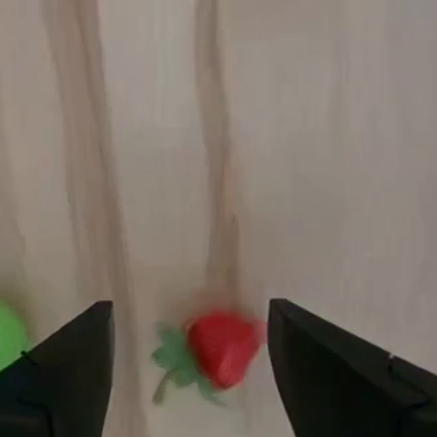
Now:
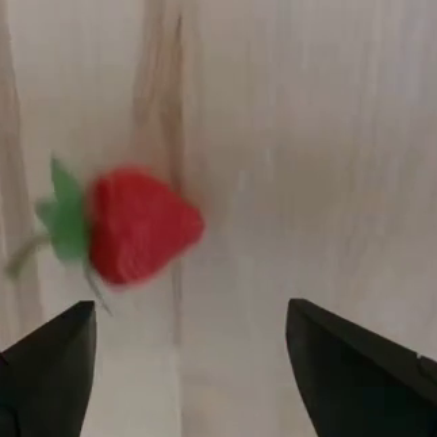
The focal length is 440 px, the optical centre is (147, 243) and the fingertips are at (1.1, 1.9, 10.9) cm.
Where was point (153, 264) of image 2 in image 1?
[239, 370]
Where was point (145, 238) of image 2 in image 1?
[231, 356]
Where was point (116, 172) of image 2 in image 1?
[202, 318]
